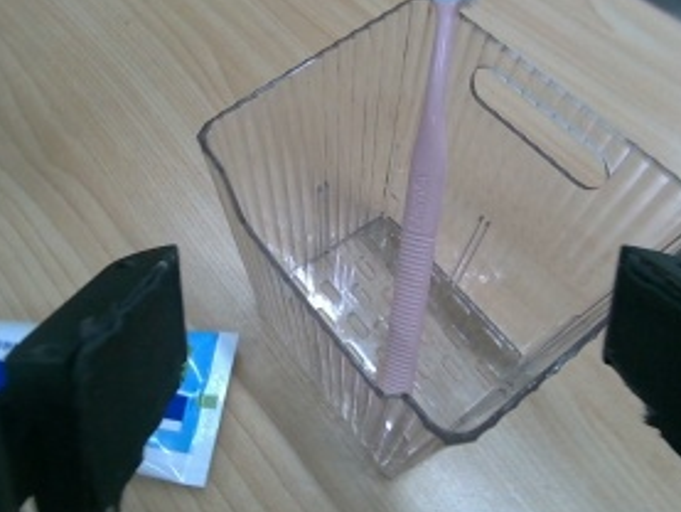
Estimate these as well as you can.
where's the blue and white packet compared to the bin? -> it's lying next to the bin, on the left side.
Give me the range from the camera to the spot at [261, 510]. -> 7.8 in.
how far between the spot at [261, 510] and the pink toothbrush seen at [419, 232] -> 4.6 in.
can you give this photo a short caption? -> pink toothbrush in a clear ribbed bin
What's the distance from my viewpoint to the pink toothbrush seen at [419, 232]? -> 7.2 in.
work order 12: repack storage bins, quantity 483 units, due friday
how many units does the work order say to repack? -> 483 units
the depth at the spot at [180, 491]? -> 7.9 in.
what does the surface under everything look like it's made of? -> light wood, or a wood-look finish
